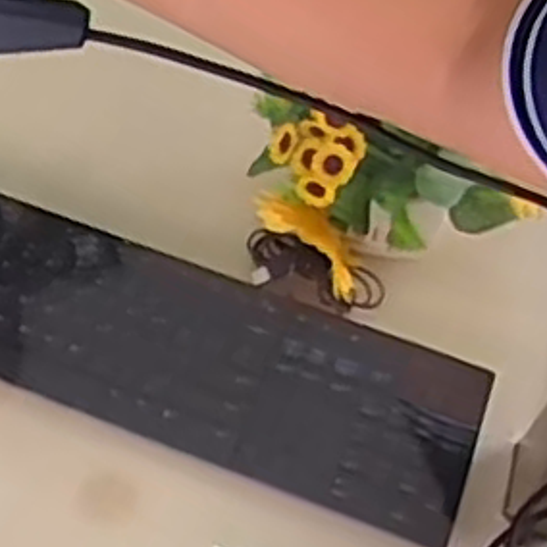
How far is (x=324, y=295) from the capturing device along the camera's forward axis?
79.3cm

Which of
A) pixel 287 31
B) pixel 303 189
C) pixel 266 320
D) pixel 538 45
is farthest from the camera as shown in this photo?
pixel 266 320

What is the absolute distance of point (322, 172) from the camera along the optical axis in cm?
69.6

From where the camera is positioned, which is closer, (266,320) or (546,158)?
(546,158)

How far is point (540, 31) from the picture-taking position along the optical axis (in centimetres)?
36.3

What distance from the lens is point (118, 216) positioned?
0.812m

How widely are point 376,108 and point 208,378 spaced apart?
356 mm

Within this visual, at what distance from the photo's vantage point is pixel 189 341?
2.524ft

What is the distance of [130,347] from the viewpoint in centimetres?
76.6

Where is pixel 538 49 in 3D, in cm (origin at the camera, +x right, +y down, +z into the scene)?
(8.6, -7.3, 36.2)

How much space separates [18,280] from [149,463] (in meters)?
0.159

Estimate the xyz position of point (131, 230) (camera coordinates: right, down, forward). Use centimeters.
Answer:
(-10.3, -3.2, 81.5)

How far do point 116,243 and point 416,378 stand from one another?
0.764ft

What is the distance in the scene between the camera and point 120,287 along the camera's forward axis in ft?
2.556

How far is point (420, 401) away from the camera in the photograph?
759 millimetres

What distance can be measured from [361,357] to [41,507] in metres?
0.230

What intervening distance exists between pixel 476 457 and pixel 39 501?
0.944 feet

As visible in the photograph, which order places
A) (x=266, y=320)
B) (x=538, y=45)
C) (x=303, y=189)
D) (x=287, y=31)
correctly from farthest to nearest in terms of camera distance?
(x=266, y=320), (x=303, y=189), (x=287, y=31), (x=538, y=45)

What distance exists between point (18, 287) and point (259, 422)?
192 millimetres

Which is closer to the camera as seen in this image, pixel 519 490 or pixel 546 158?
pixel 546 158

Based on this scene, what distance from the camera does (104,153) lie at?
2.597 ft

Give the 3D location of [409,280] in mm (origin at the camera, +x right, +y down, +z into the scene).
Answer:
(95, 4, 790)

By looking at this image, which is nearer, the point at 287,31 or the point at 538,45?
the point at 538,45
